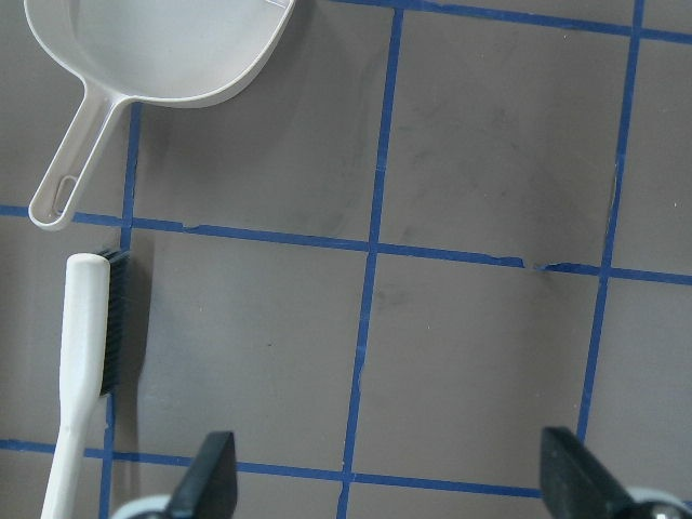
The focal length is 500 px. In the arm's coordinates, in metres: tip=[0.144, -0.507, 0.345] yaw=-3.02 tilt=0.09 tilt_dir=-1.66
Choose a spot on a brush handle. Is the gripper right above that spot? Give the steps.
Brush handle: at (88, 276)
Going straight down, the gripper lands at: (355, 314)
Error right in the image ≈ -0.236 m
Error up in the image ≈ 0.045 m
Image right, in the arm's axes = (cos(yaw), sin(yaw)) = (cos(-3.02), sin(-3.02)) = (-0.993, -0.121)
Image up, in the arm's axes = (-sin(yaw), cos(yaw)) = (0.121, -0.993)
Move = error right × image right + error up × image up = -0.236 × (-0.993, -0.121) + 0.045 × (0.121, -0.993) = (0.240, -0.016) m
Goal = tip + move = (0.144, -0.507) + (0.240, -0.016) = (0.384, -0.523) m
Distance to move = √(0.240² + (-0.016)²) = 0.241 m
Lined up (within 0.02 m)? 0.241 ≥ 0.02, so no
